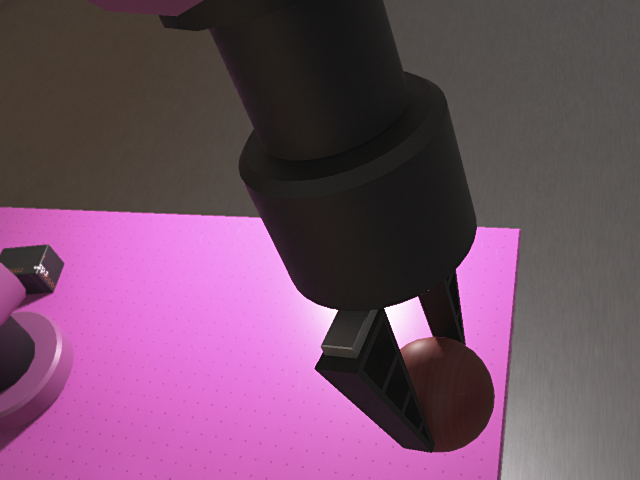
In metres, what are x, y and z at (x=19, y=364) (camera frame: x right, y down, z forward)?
(-0.326, 0.135, 0.751)

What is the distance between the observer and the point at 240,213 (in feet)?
6.095

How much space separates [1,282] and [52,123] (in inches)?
70.28

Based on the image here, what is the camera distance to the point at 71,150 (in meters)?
2.206

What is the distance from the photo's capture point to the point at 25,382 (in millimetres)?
753

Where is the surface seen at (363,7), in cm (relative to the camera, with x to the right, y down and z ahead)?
(1.3, -7.0, 21.0)

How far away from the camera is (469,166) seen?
1783 mm

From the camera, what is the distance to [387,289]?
0.821 ft

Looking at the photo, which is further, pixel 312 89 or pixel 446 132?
pixel 446 132

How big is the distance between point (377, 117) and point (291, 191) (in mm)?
37

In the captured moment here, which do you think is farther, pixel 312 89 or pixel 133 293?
pixel 133 293

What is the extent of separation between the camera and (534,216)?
5.364 feet

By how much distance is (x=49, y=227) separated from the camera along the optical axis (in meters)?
0.961

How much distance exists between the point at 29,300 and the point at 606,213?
1.260 meters

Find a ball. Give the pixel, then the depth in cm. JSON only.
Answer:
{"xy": [450, 390], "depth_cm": 32.0}

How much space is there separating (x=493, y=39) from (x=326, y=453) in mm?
1723

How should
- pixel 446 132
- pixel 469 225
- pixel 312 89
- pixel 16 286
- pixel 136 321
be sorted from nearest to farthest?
pixel 312 89, pixel 446 132, pixel 469 225, pixel 16 286, pixel 136 321

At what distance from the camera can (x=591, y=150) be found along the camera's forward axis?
5.664ft
